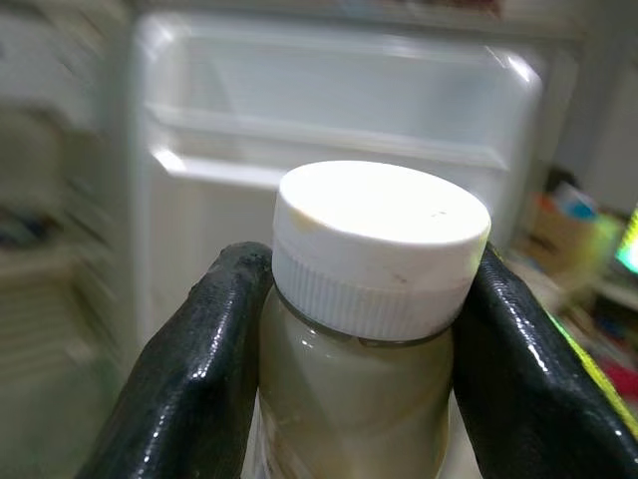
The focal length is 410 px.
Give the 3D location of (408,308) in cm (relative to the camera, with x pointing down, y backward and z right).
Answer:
(1.2, -6.3, 1.4)

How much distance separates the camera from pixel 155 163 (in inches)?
14.72

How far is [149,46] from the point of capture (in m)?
0.381

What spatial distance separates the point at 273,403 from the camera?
0.250ft

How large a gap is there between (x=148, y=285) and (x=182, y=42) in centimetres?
25.4

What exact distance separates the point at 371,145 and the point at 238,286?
0.982 feet

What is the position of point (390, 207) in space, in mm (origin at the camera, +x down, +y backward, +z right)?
(-5, -67, 12)

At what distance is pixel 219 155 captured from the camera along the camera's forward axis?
38.0cm

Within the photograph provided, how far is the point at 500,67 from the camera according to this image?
32.9cm

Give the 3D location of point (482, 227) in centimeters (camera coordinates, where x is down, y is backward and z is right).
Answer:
(-0.1, -6.5, 2.7)

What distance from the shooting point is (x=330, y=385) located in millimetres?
68

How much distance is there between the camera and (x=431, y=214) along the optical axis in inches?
2.63

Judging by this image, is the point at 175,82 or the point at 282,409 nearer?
the point at 282,409

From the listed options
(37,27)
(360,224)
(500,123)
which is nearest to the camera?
(360,224)

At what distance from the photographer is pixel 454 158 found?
33.3cm

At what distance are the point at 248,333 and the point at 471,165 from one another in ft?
1.004

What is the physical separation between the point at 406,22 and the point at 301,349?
0.361m

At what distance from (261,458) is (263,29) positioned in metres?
0.379

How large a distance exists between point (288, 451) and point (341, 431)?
0.043 feet

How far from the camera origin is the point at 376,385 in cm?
6.7

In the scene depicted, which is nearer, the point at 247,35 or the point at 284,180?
the point at 284,180

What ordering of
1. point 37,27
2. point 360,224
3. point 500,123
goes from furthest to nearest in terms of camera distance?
point 37,27, point 500,123, point 360,224

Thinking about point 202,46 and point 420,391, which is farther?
point 202,46
